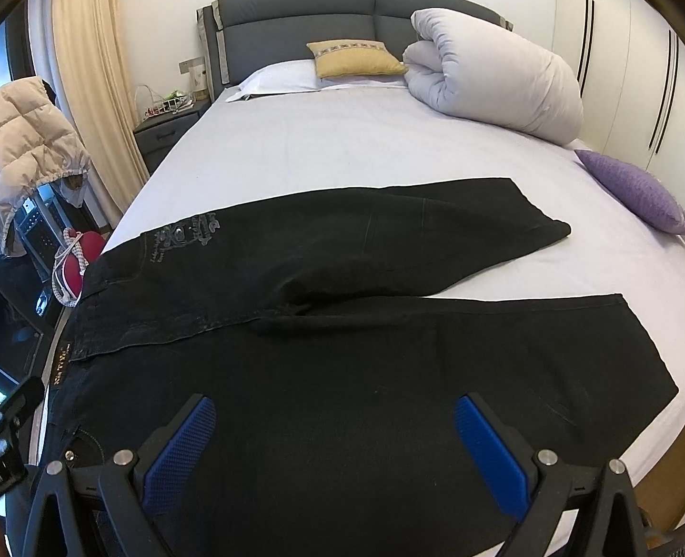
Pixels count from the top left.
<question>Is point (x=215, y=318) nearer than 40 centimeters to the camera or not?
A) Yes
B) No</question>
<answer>A</answer>
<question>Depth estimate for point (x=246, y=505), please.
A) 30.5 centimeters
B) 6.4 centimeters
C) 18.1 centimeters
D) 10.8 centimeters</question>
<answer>C</answer>
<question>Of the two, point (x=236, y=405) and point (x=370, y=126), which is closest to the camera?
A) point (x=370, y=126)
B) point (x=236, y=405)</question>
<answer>B</answer>
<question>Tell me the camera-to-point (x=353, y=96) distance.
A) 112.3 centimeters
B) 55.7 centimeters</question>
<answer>A</answer>
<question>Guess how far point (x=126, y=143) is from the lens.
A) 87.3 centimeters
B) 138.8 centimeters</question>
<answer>B</answer>
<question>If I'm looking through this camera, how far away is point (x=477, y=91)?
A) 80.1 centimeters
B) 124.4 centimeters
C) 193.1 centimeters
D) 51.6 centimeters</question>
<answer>A</answer>
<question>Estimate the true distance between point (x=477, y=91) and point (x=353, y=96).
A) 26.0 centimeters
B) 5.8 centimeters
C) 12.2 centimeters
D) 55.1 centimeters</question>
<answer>D</answer>
